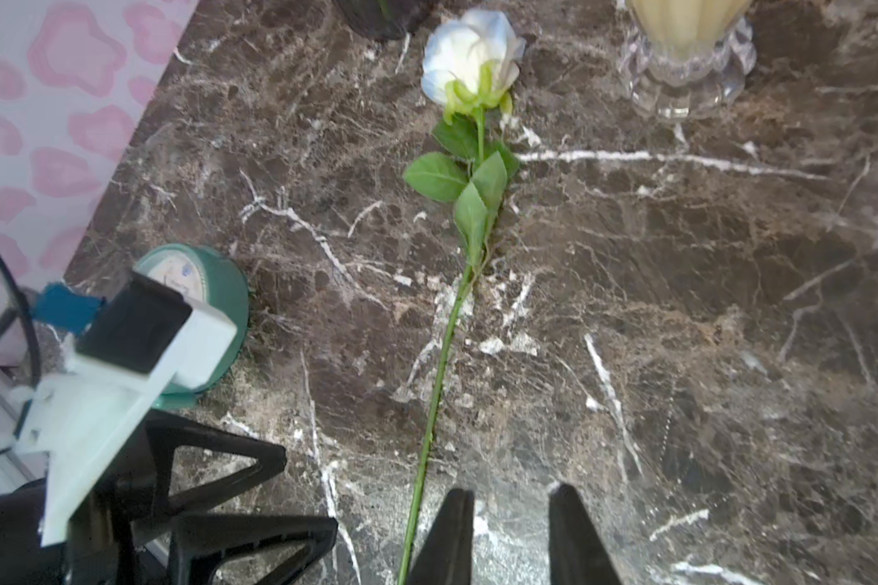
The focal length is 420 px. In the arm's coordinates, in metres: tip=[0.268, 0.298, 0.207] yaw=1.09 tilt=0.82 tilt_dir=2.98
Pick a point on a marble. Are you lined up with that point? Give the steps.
Marble: pixel (798, 347)
Spot straight below the gripper: (601, 449)
Gap right in the picture ≈ 0.118 m
Gap up in the picture ≈ 0.056 m
Picture right, in the arm's axes = (cos(yaw), sin(yaw)) = (cos(1.09), sin(1.09)) = (0.462, 0.887)
Picture up, in the arm's axes = (-sin(yaw), cos(yaw)) = (-0.887, 0.462)
Move = gap right × picture right + gap up × picture up = 0.118 × (0.462, 0.887) + 0.056 × (-0.887, 0.462) = (0.005, 0.131) m
Target = tip + move = (0.268, 0.298) + (0.005, 0.131) = (0.273, 0.429) m
Distance to move = √(0.005² + 0.131²) = 0.131 m
Lined up (within 0.02 m)? 0.131 ≥ 0.02, so no
